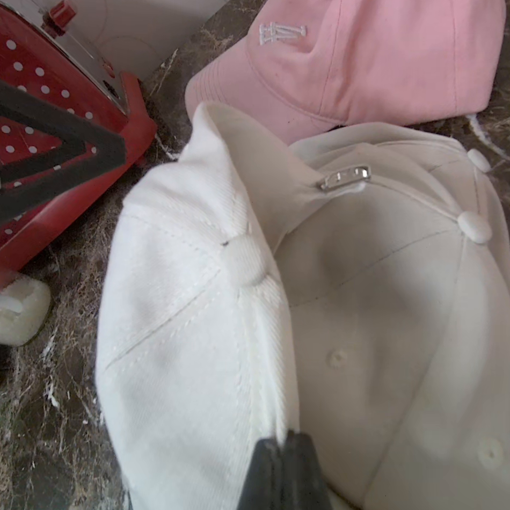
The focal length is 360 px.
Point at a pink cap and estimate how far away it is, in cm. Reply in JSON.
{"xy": [372, 40], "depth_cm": 23.9}
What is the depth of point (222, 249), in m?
0.12
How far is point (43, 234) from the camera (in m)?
0.37
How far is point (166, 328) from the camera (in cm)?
12.4
